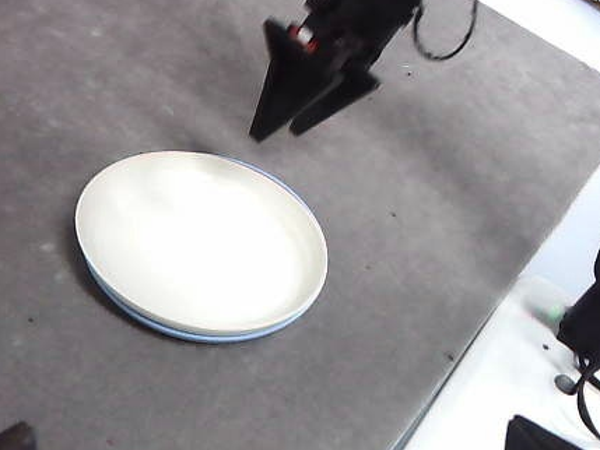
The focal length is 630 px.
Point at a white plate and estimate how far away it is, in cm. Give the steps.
Position in the image: (196, 238)
Edges: (79, 240), (325, 246)
Apparent size = sqrt((325 - 79)**2 + (246 - 240)**2) = 246 px
Real size ~ 20.1 cm
Distance = focal length * real size / apparent size = 630 * 20.1 / 246 = 51.5 cm
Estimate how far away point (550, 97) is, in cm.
84.6
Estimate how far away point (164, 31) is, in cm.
72.9
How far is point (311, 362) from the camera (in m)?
0.498
